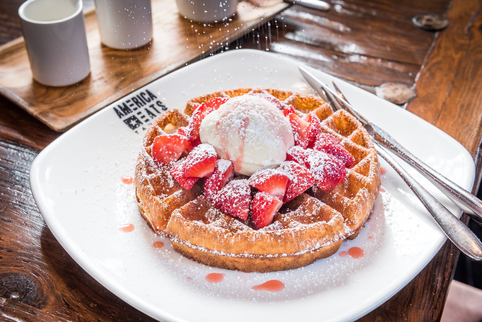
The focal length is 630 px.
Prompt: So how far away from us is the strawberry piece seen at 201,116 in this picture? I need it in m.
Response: 0.495 metres.

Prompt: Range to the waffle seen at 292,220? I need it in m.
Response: 0.443 metres.

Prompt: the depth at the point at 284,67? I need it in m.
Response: 0.632 metres.

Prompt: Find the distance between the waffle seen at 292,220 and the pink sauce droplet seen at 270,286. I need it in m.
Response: 0.048 metres.

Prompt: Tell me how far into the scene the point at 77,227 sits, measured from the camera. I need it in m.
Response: 0.460 metres.

